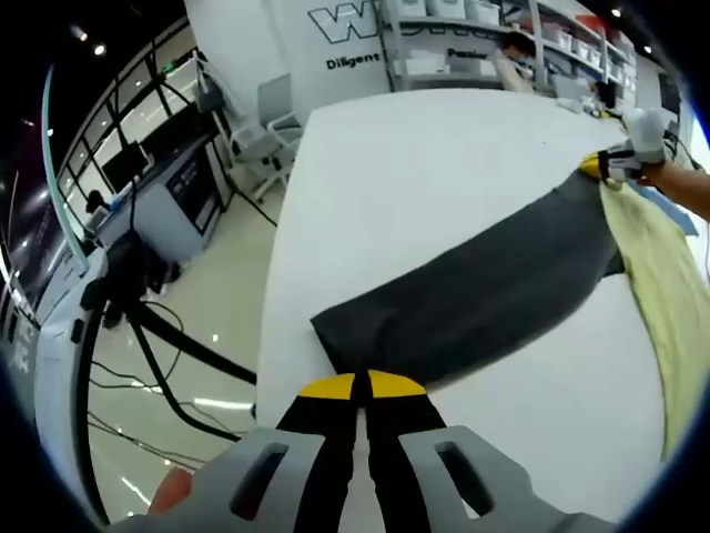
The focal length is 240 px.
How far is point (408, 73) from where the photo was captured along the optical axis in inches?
53.89

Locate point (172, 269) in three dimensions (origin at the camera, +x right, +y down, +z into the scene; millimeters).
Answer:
(-1549, 25, 1490)

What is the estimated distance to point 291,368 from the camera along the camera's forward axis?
159mm

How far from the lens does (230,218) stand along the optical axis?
5.982ft

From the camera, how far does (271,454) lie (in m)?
0.048

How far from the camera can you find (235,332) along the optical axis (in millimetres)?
1101

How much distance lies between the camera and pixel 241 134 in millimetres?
1692

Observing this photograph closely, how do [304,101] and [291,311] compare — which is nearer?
[291,311]

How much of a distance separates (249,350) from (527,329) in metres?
1.176

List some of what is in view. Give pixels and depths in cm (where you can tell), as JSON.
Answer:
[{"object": "forearm", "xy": [679, 182]}, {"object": "dark garment", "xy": [477, 294], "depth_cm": 15.2}]

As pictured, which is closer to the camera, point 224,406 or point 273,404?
point 273,404

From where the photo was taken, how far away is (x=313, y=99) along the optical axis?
1.886 metres

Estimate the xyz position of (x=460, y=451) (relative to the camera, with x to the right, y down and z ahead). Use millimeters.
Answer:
(28, 52, 46)

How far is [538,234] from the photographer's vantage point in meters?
0.176

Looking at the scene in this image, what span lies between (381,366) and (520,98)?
1.036 meters

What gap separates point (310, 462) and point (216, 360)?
0.447 m

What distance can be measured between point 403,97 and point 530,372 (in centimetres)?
80.5

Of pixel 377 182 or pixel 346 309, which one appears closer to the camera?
pixel 346 309
